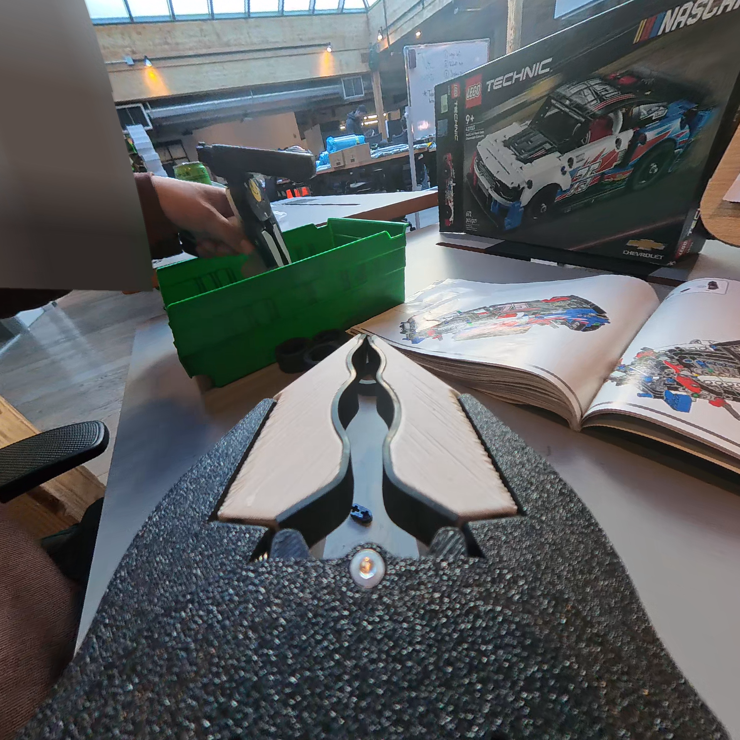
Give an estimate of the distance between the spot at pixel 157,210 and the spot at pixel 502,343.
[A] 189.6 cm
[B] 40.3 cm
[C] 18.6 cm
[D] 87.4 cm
[B] 40.3 cm

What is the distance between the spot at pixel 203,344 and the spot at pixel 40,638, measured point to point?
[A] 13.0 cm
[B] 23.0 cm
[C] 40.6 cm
[B] 23.0 cm

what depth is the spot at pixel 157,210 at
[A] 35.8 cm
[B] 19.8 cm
[A] 35.8 cm

